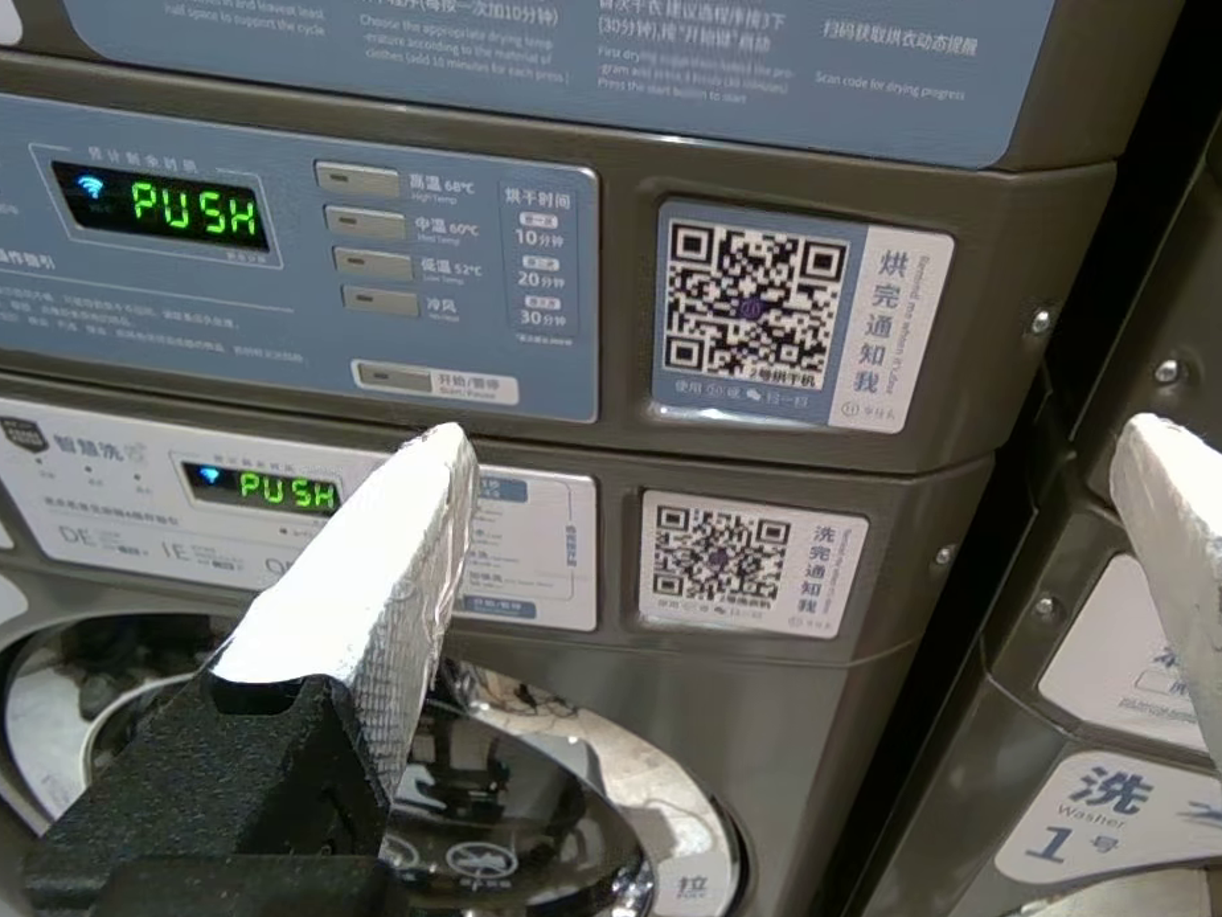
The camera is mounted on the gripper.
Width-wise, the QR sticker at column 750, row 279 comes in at sixty-two millimetres.
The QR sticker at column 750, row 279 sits three hundred one millimetres from the camera.
